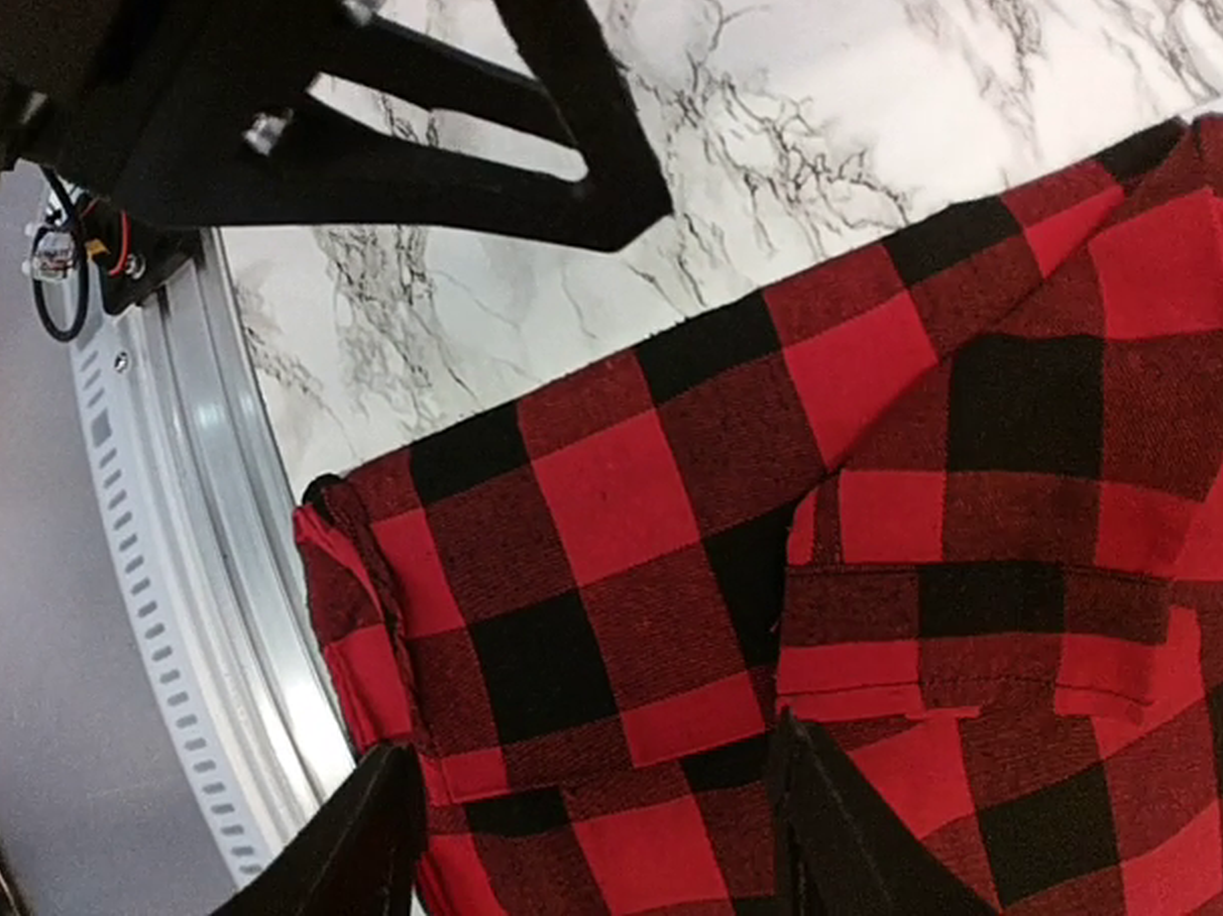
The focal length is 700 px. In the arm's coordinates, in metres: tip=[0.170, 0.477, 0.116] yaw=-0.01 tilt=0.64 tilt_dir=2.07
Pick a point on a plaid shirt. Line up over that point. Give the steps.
Plaid shirt: at (907, 497)
Spot straight below the gripper: (692, 644)
Error right in the image ≈ 0.057 m
Error up in the image ≈ 0.040 m
Image right, in the arm's axes = (cos(yaw), sin(yaw)) = (cos(-0.01), sin(-0.01)) = (1.000, -0.010)
Image up, in the arm's axes = (-sin(yaw), cos(yaw)) = (0.010, 1.000)
Move = error right * image right + error up * image up = 0.057 * (1.000, -0.010) + 0.040 * (0.010, 1.000) = (0.057, 0.039) m
New position = tip + move = (0.170, 0.477) + (0.057, 0.039) = (0.227, 0.516) m
Distance to move = sqrt(0.057^2 + 0.039^2) = 0.069 m
Lined up already (within 0.02 m)? 0.069 >= 0.02, so no
